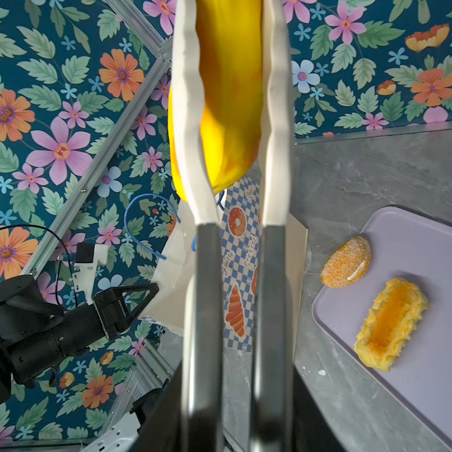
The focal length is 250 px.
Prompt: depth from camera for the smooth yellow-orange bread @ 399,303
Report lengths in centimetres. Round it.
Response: It's 40 cm away.

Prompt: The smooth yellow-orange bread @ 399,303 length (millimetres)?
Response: I'd put the smooth yellow-orange bread @ 399,303 at 142 mm.

